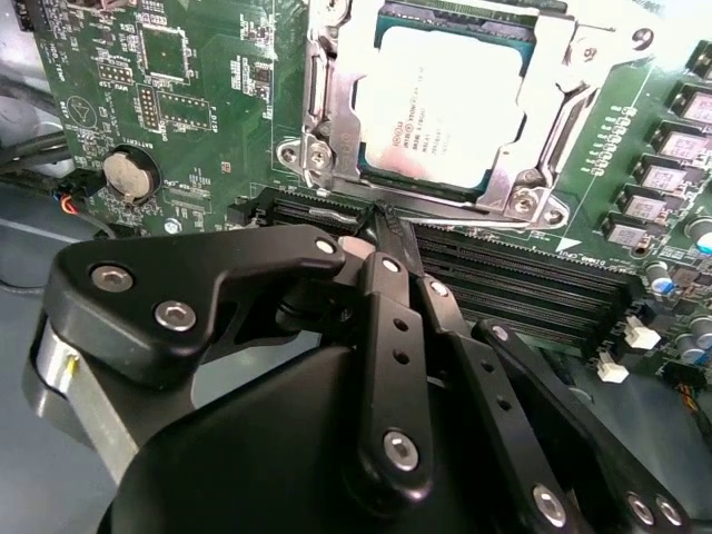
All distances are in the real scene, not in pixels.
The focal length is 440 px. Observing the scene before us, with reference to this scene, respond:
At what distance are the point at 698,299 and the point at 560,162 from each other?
0.079 metres

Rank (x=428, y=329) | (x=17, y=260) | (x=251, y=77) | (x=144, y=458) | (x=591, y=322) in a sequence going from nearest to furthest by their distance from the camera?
(x=144, y=458) → (x=428, y=329) → (x=251, y=77) → (x=591, y=322) → (x=17, y=260)

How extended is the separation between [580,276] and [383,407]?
0.121m

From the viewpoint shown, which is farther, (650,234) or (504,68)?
(650,234)

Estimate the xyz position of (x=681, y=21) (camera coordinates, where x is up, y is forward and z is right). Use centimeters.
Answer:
(6.1, 11.1, 8.3)

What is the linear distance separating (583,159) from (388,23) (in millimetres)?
73

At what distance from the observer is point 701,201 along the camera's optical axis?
0.448 feet

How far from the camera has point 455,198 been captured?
0.489ft

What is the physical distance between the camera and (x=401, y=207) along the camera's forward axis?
0.531ft

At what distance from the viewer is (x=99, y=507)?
0.411 ft

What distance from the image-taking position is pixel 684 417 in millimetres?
171

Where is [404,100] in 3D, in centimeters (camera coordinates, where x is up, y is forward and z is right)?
(4.9, 13.2, 1.5)

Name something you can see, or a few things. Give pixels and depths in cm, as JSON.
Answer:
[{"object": "cpu", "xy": [445, 100], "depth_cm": 12.9}, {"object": "coin battery", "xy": [128, 174], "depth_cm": 17.6}]

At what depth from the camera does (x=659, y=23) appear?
112 millimetres

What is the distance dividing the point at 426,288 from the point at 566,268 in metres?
0.068

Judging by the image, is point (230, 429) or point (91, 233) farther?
point (91, 233)

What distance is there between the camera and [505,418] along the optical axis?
3.26 inches

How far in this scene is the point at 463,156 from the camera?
138 millimetres
